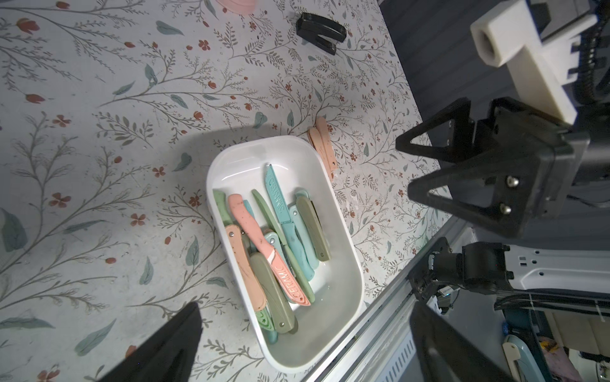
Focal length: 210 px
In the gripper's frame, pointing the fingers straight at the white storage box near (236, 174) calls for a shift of 9 centimetres to the left and 3 centimetres down.
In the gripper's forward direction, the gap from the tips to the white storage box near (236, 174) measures 21 centimetres.
